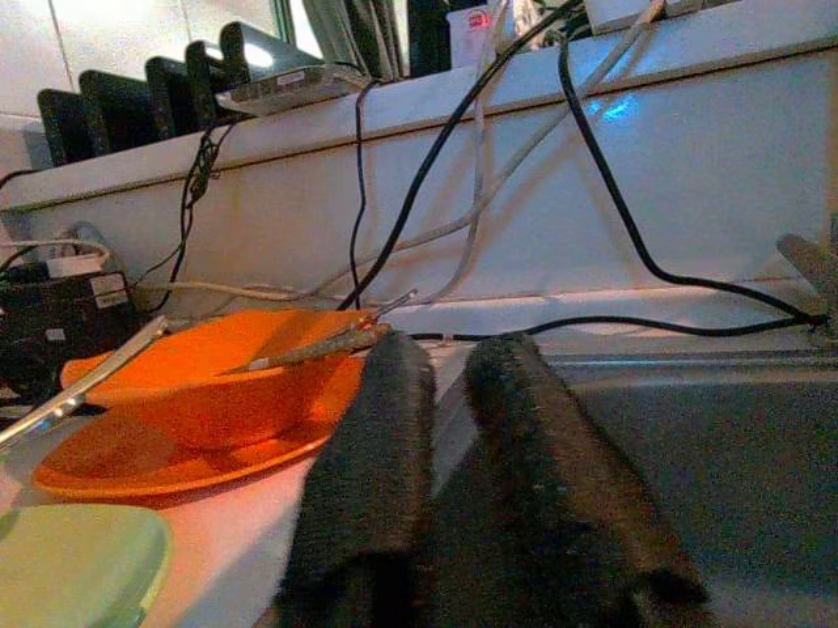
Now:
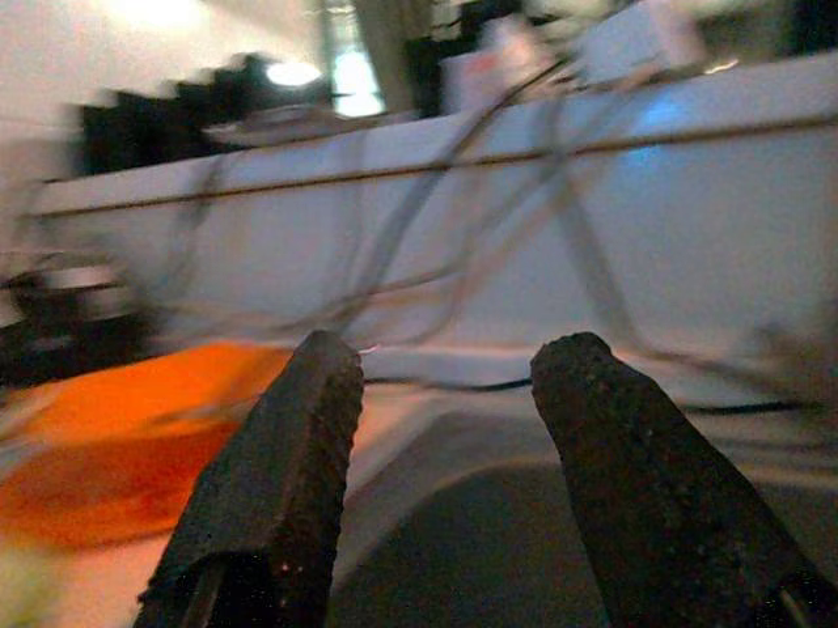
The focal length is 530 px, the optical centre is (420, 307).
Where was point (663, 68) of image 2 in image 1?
[670, 3]
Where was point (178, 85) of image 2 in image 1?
[150, 64]
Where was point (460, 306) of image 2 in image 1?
[476, 259]
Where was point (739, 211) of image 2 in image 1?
[745, 140]
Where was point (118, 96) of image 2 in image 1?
[82, 78]
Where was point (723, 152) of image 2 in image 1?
[727, 84]
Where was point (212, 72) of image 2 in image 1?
[185, 49]
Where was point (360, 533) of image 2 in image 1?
[430, 467]
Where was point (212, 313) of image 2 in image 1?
[214, 292]
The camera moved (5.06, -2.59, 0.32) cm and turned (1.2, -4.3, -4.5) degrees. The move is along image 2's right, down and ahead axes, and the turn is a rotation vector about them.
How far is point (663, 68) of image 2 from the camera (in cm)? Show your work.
Match in image 1: (670, 3)
Lens distortion: small
Without the rotation = (670, 3) rotated by (-1.2, 4.3, 4.5) degrees = (741, 28)
Disparity in x = 741 - 663 = 78 px
Pixels from centre = 741 - 420 = 321 px
Depth = (focal length * move right - pixels from centre * move ahead) / disparity = (530 * 5.06 - 321 * 0.32) / 78 = (2681.8 - 102.72) / 78 = 2579.08 / 78 = 33.1 cm
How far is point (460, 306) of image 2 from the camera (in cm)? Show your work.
Match in image 1: (476, 259)
Lens distortion: small
Without the rotation = (476, 259) rotated by (-1.2, 4.3, 4.5) degrees = (520, 276)
Disparity in x = 520 - 460 = 60 px
Pixels from centre = 520 - 420 = 100 px
Depth = (focal length * move right - pixels from centre * move ahead) / disparity = (530 * 5.06 - 100 * 0.32) / 60 = (2681.8 - 32) / 60 = 2649.8 / 60 = 44.2 cm
